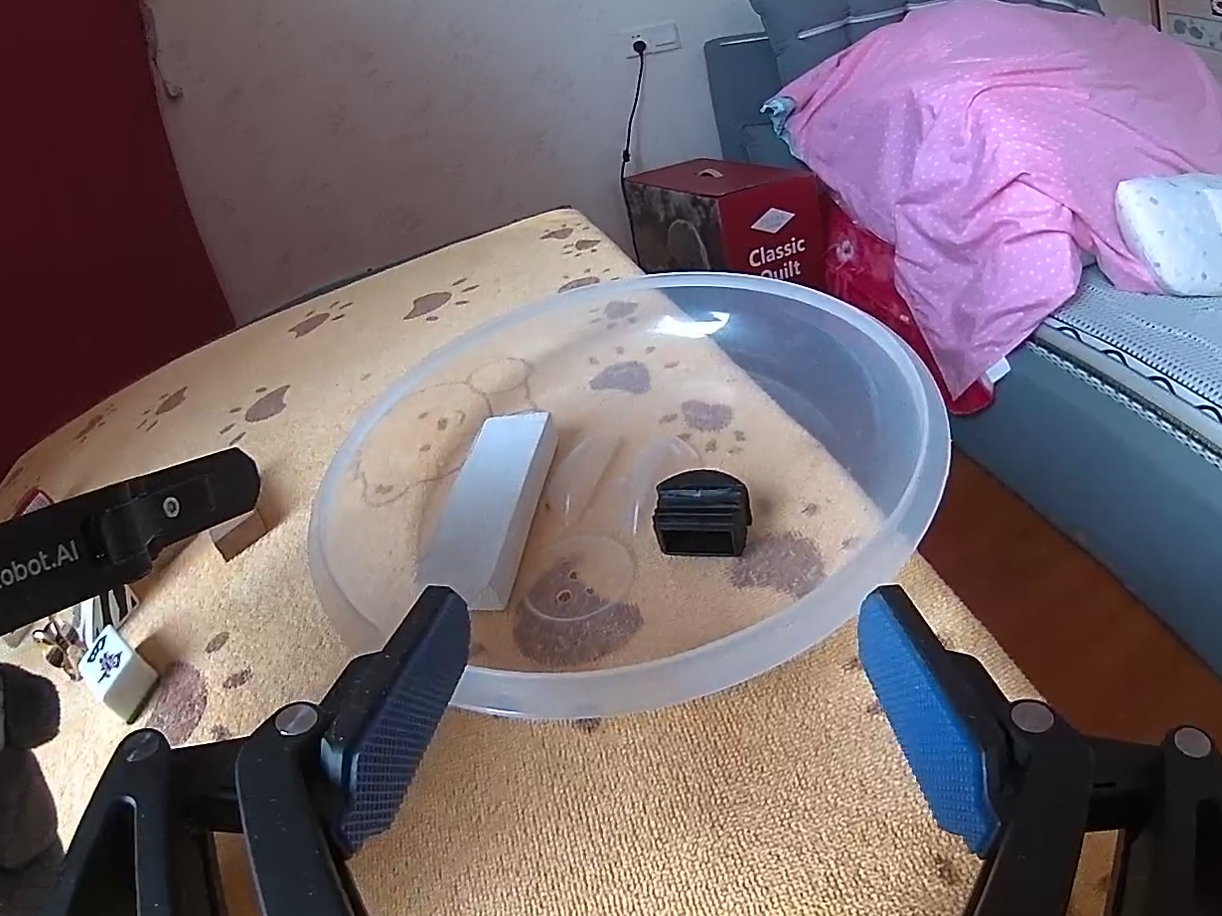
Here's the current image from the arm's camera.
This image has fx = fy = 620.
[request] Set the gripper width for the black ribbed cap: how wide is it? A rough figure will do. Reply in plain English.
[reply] 0.03 metres wide.
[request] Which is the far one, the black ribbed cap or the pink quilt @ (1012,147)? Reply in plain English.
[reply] The more distant is the pink quilt.
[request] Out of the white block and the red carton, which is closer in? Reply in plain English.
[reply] Closer: the white block
